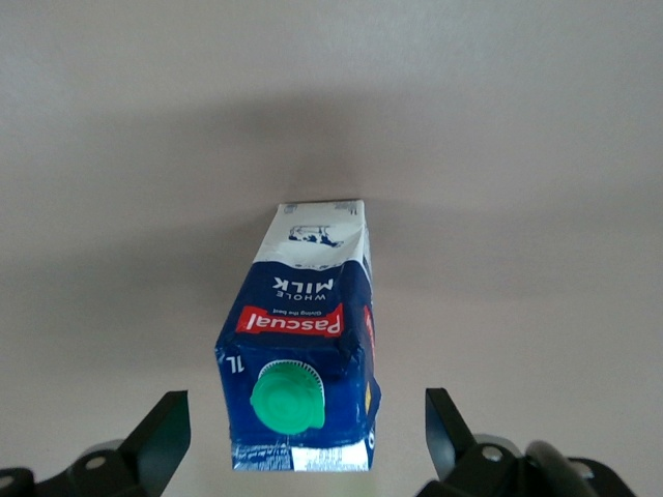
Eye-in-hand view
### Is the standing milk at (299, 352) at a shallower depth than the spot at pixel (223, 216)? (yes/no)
yes

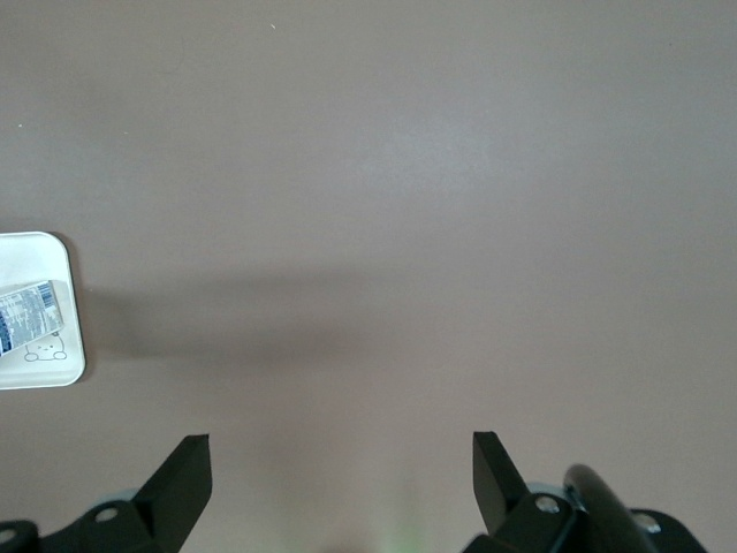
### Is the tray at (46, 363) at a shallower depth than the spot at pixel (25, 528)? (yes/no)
no

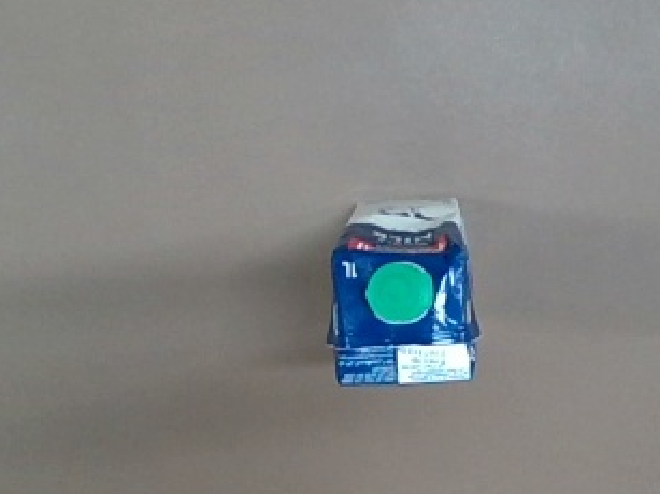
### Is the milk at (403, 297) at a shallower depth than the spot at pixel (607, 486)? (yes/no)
yes

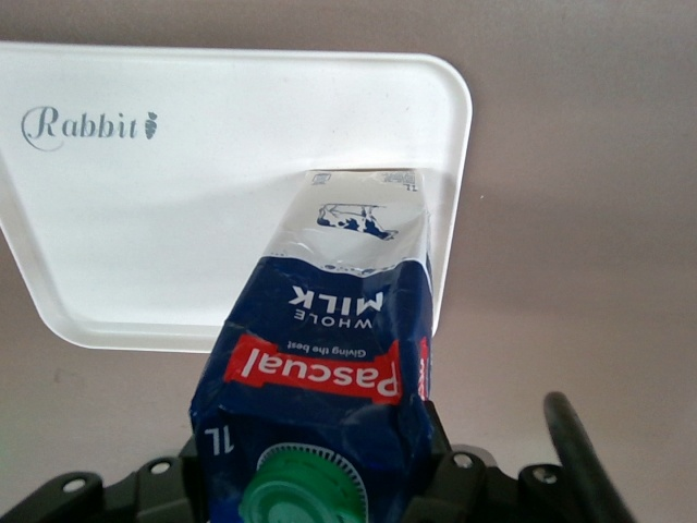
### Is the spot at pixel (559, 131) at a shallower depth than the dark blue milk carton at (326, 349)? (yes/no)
no

